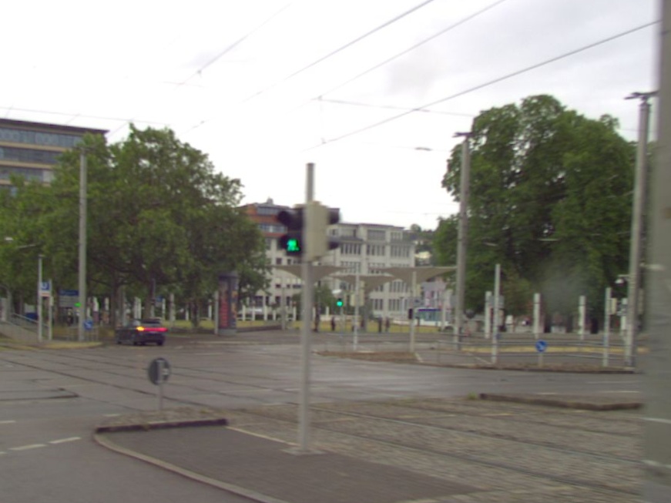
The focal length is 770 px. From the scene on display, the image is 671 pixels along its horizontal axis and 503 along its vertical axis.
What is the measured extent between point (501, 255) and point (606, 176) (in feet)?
36.6

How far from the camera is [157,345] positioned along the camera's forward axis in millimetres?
41646

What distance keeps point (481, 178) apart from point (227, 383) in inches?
2500

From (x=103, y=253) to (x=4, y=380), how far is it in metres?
32.1

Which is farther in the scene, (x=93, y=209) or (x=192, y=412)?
(x=93, y=209)

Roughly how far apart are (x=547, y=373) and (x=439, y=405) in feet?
47.2

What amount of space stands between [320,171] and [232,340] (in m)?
48.5

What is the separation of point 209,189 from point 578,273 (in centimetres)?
3553

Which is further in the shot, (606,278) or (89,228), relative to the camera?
(606,278)

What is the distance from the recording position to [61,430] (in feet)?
34.2

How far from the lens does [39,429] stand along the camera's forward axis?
1063 centimetres

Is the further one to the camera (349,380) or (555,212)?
(555,212)

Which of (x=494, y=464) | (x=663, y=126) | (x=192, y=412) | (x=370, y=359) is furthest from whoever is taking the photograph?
(x=370, y=359)

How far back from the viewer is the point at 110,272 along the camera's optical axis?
195ft

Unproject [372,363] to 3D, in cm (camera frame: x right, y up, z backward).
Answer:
(152, -465, -3271)

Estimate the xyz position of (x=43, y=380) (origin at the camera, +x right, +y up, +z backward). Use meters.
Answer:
(-8.05, -3.44, -20.22)

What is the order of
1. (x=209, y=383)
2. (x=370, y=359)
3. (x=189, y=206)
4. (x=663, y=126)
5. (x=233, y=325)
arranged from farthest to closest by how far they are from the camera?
(x=233, y=325)
(x=189, y=206)
(x=370, y=359)
(x=209, y=383)
(x=663, y=126)

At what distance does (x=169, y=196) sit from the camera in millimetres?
52830

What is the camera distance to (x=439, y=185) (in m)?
81.1

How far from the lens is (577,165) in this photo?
7391 cm

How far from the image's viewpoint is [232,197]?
58020mm

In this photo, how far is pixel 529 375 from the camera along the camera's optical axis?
26.7 metres

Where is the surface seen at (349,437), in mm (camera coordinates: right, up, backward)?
(179, -2405, -10178)
